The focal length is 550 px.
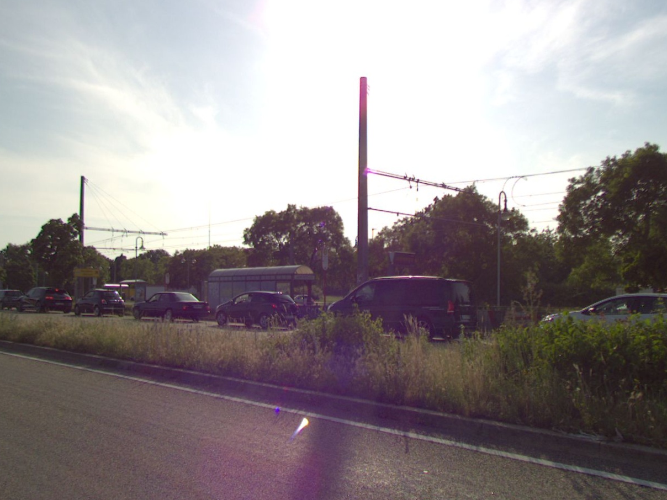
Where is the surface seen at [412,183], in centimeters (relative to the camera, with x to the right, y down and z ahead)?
(402, -327, 2851)

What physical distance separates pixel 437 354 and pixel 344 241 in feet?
150

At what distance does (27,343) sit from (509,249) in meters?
32.8

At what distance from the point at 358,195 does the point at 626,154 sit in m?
15.3

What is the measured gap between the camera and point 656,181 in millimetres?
27575

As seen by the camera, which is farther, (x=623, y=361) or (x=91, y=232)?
(x=91, y=232)

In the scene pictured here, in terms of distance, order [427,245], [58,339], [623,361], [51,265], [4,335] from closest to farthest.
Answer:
[623,361] → [58,339] → [4,335] → [427,245] → [51,265]

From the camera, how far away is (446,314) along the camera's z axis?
1604 cm

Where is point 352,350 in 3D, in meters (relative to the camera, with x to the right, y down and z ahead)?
(0.25, 1.33, 7.45)

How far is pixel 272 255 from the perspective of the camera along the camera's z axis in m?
56.3

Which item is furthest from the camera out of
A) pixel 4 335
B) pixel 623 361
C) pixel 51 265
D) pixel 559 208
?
pixel 51 265

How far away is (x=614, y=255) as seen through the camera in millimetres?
33778

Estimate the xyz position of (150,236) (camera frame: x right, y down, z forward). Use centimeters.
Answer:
(-1819, -132, 5388)

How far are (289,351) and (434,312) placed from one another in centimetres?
883

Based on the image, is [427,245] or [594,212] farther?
[427,245]

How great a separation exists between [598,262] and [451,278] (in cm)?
880

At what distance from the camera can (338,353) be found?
26.3 feet

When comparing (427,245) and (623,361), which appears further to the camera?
(427,245)

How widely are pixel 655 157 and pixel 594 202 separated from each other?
365 centimetres

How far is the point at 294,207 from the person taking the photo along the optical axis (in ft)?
171

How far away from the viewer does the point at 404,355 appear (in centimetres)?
760

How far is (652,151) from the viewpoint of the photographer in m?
27.9

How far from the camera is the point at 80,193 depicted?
49535 mm
